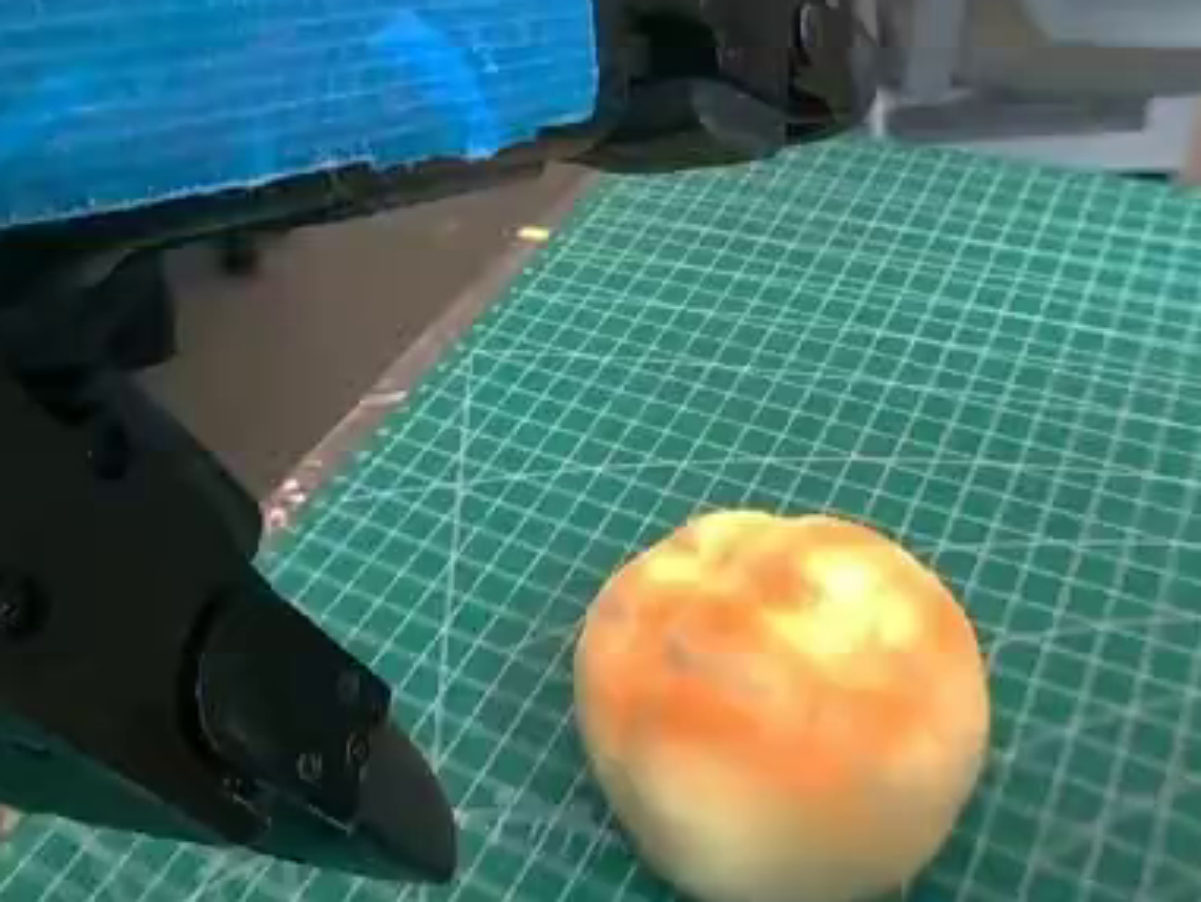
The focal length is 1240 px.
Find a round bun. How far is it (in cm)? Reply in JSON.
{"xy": [777, 673], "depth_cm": 21.0}
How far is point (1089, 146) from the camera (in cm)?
127.9
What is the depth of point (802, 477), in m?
0.306
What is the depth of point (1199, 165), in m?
1.447
